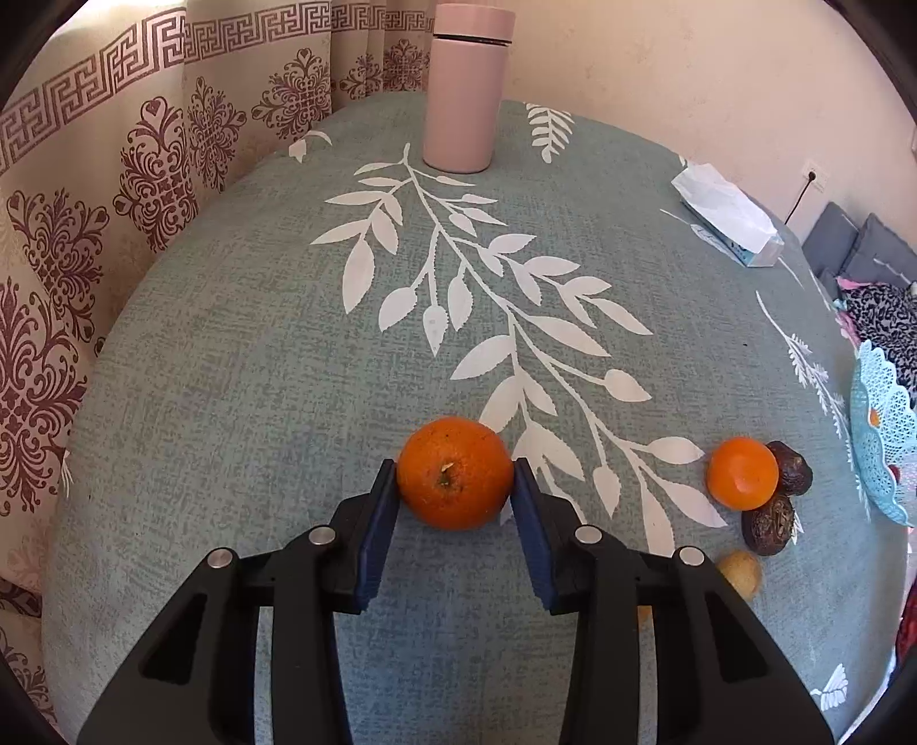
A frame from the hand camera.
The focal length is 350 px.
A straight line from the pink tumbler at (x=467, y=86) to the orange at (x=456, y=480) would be 28 centimetres long.
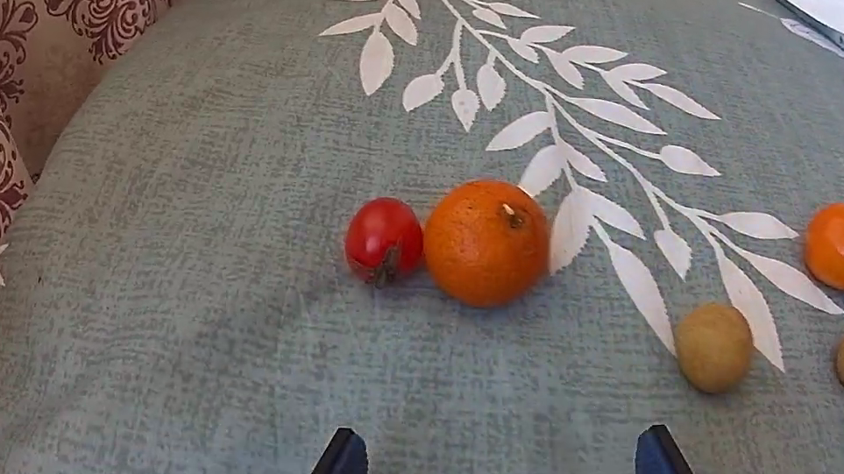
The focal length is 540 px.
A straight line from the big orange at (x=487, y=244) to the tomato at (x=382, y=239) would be 3 centimetres long.
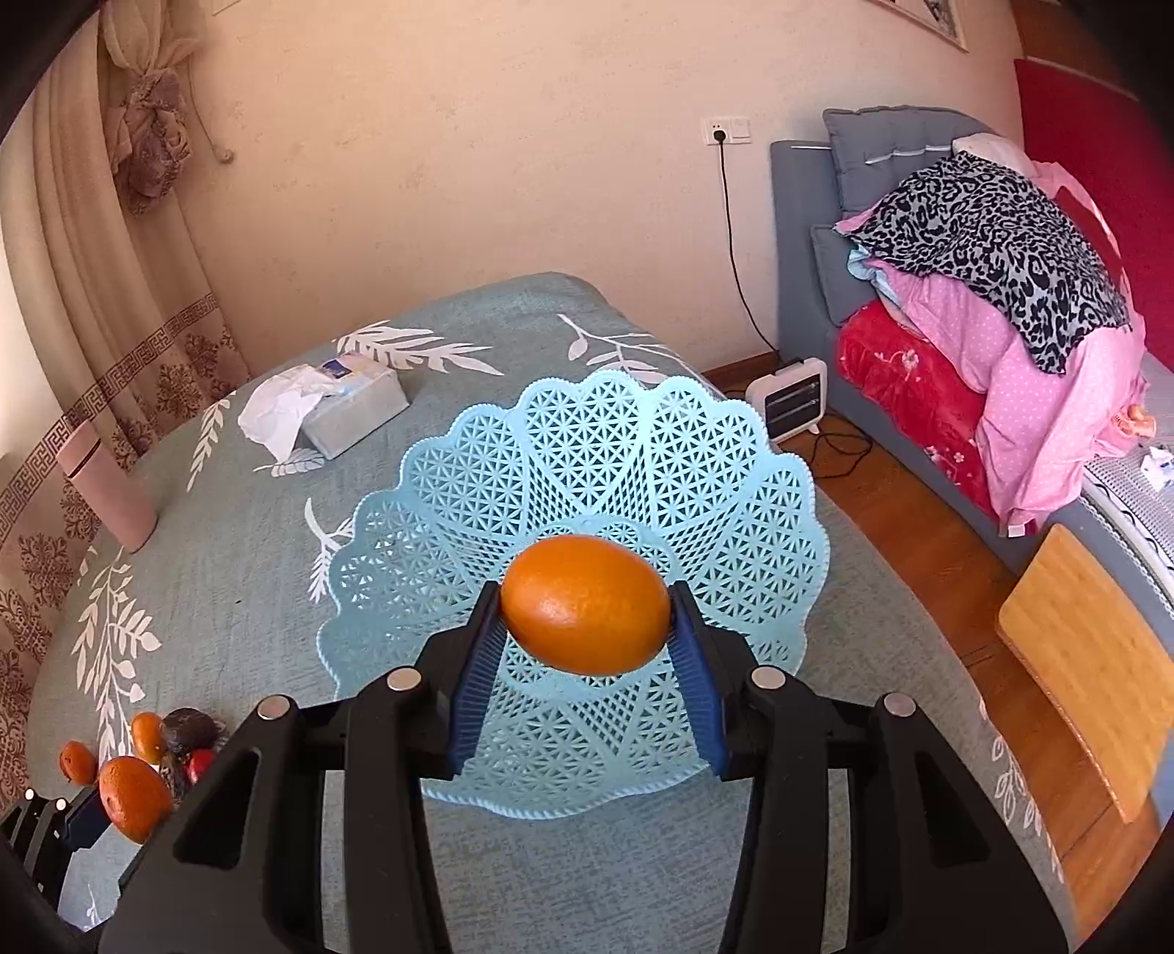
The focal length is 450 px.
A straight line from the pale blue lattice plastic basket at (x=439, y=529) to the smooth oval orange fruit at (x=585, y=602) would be 16 centimetres long.
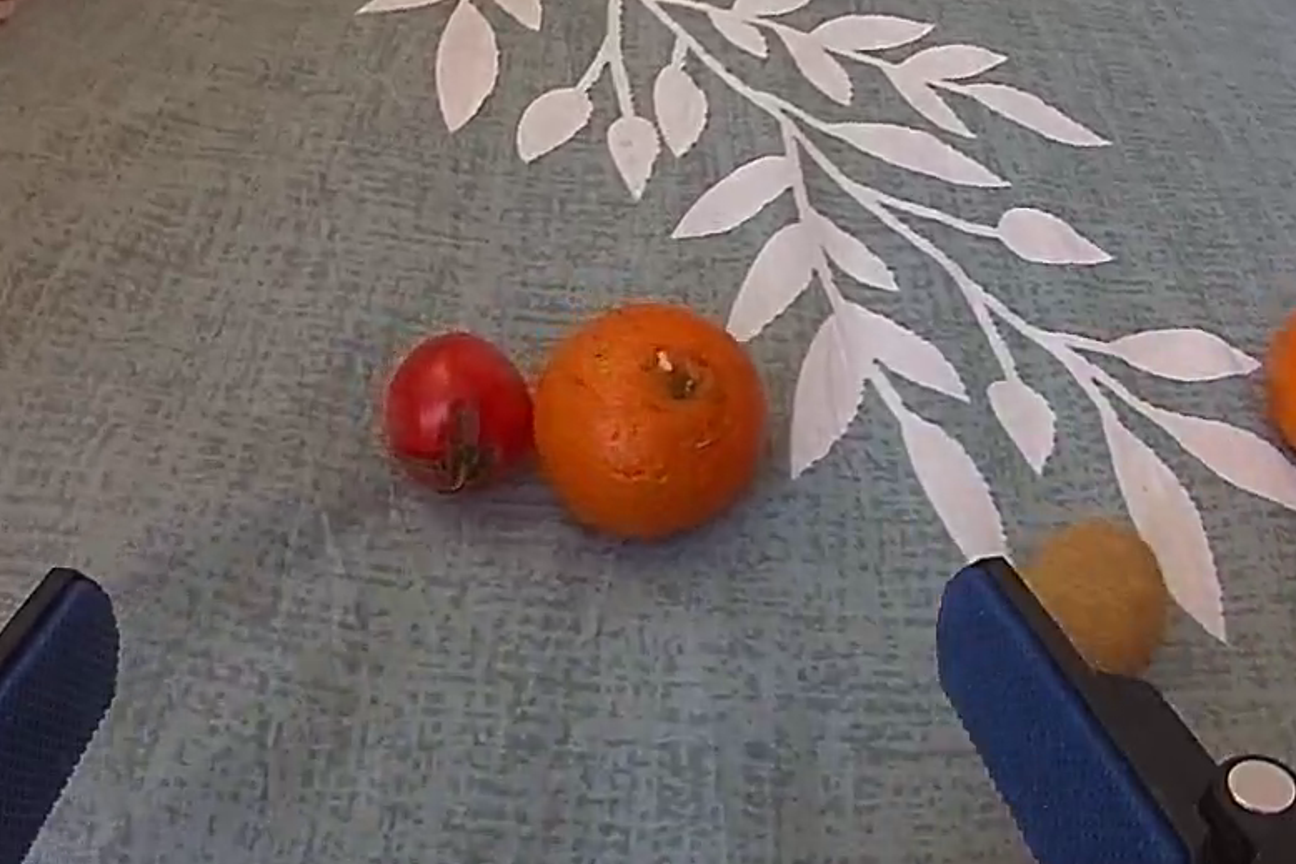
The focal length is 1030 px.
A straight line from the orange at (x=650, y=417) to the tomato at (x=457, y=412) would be 3 centimetres long.
